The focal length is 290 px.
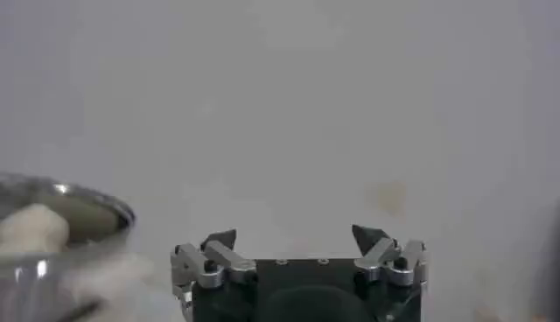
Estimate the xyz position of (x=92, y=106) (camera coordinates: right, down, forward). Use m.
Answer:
(-0.436, -0.135, 0.648)

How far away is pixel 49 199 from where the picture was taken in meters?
0.426

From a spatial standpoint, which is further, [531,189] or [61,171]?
[61,171]

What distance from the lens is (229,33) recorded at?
0.607 m

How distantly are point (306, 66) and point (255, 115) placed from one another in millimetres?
149

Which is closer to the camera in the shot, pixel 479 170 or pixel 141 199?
pixel 479 170

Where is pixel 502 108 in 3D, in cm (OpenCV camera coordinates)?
(42.8, -11.1, 54.7)

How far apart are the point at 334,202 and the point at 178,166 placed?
34.4 cm

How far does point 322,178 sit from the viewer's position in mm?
583

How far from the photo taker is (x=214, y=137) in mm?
614

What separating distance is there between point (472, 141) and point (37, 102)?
958 millimetres

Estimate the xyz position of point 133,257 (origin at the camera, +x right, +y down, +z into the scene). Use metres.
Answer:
(-0.163, 0.101, 0.310)

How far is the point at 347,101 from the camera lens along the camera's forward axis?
0.580 metres

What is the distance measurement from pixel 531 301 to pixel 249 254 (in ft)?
1.790

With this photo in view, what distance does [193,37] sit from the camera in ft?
2.020

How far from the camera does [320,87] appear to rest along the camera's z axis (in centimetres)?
58.7

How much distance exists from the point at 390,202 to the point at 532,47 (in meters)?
0.403

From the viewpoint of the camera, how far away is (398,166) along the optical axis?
22.28 inches

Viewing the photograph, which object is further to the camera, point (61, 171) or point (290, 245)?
point (61, 171)

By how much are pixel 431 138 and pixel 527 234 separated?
0.252 m

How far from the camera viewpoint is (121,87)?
0.640 m
